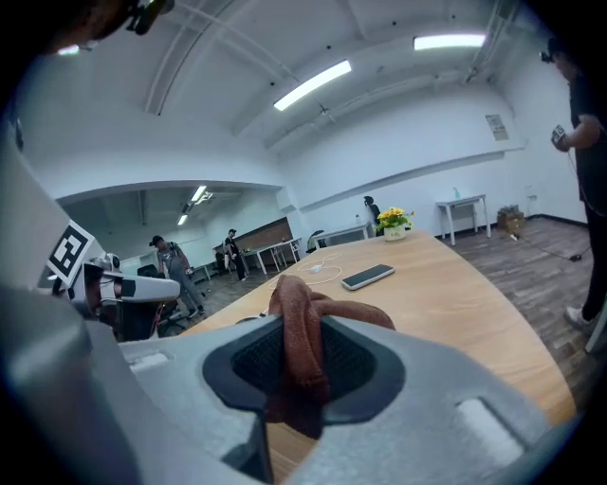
For my depth test, please say which of the surface at 405,238 and the surface at 258,174 is the farther object. Answer: surface at 258,174
For my depth test, please say which of the surface at 219,252 and the surface at 265,243 is the farther object. Answer: surface at 219,252
Can you measure the surface at 219,252 to the surface at 271,206 (m)? Just the number. Answer: 3.62
